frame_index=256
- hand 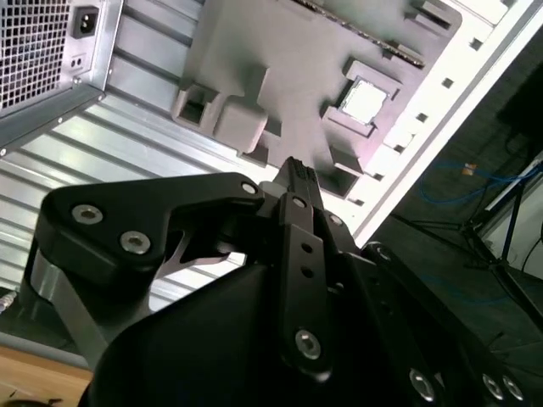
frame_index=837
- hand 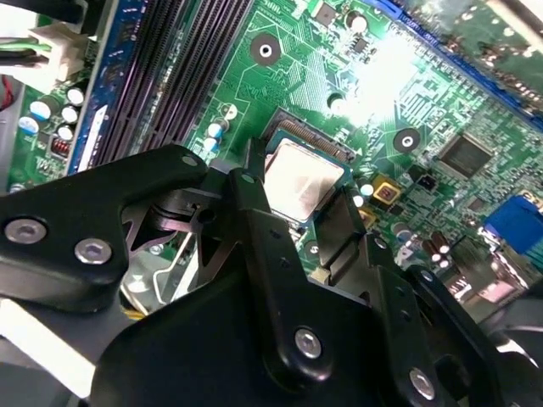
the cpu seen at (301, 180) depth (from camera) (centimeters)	15
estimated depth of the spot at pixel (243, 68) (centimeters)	14
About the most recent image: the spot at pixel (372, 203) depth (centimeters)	17
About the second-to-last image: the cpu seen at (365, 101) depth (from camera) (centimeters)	33
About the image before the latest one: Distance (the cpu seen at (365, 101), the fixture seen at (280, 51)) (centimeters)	10
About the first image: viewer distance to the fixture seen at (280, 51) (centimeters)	32
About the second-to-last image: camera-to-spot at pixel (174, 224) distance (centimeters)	9
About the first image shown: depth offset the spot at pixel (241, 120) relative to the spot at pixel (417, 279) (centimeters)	10
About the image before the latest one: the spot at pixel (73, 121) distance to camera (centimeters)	37
